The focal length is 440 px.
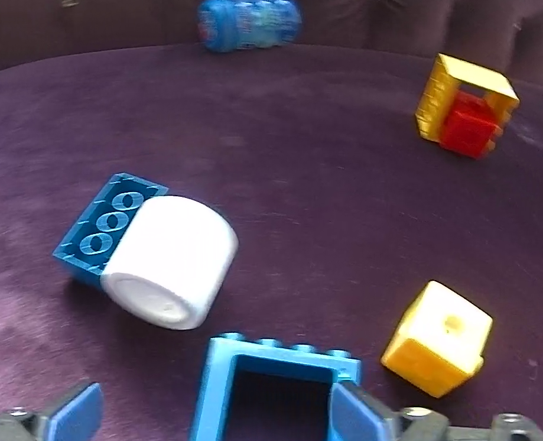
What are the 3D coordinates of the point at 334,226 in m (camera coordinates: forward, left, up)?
(0.261, -0.037, -0.003)

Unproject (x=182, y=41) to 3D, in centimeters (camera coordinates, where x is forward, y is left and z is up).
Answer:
(39.1, 7.9, 17.2)

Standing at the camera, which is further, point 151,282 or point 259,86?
point 259,86

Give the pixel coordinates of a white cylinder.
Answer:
(171,269)

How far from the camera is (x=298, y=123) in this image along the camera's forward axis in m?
0.319

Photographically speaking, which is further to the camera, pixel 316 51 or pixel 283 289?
pixel 316 51

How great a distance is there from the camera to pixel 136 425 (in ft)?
0.578

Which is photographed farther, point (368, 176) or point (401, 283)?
point (368, 176)

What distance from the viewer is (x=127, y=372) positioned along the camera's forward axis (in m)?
0.191

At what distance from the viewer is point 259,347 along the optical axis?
0.175 metres

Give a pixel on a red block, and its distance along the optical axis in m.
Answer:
[468,130], 0.308 m

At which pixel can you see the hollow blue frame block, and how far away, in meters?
(272, 423), 0.185 meters

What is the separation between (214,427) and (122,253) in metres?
0.083

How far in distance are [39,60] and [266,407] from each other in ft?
1.235

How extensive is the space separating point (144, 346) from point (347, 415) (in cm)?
11.9

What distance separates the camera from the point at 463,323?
0.618ft

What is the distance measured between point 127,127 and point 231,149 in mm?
76

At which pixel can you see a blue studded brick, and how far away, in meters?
(107, 229), 0.219 meters

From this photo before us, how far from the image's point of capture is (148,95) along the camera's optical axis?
324 mm

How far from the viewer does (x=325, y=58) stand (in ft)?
1.274

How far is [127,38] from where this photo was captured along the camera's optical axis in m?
0.385

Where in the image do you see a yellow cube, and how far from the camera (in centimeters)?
(439, 339), 18.3 centimeters
